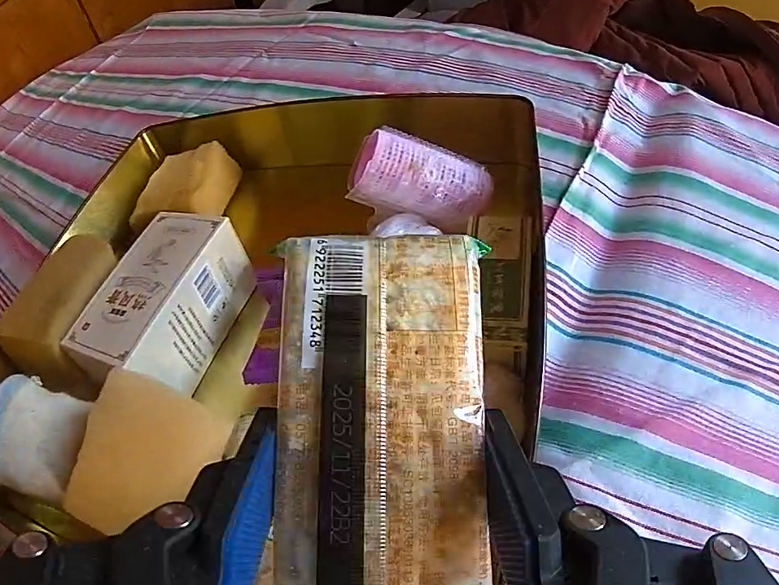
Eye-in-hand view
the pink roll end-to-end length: 6 cm
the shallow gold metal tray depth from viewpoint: 32 cm
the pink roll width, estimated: 3 cm
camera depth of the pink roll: 22 cm
